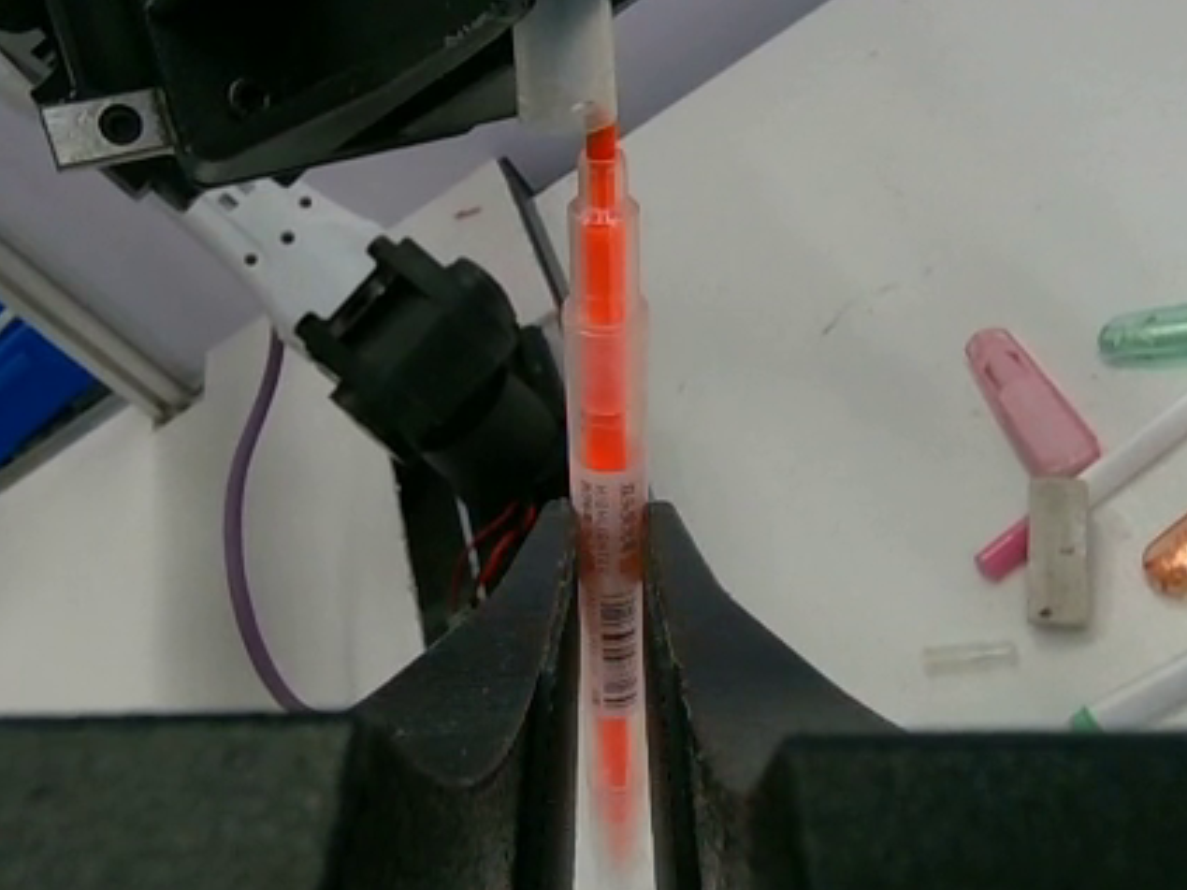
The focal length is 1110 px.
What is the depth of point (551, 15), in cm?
12.0
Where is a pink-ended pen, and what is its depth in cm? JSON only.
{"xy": [1109, 473], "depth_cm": 41.8}
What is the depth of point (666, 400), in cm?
57.5
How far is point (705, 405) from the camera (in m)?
0.558
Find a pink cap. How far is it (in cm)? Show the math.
Position in the image: (1028, 400)
Endpoints: (999, 425), (1052, 384)
Apparent size = √((1052 − 999)² + (425 − 384)²) = 67 px
True size ≈ 2.7 cm
Depth = focal length × true size / apparent size = 1110 × 2.7 / 67 = 44.7 cm
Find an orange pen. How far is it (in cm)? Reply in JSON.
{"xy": [604, 380], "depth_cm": 12.6}
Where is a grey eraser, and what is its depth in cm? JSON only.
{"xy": [1062, 548], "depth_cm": 39.9}
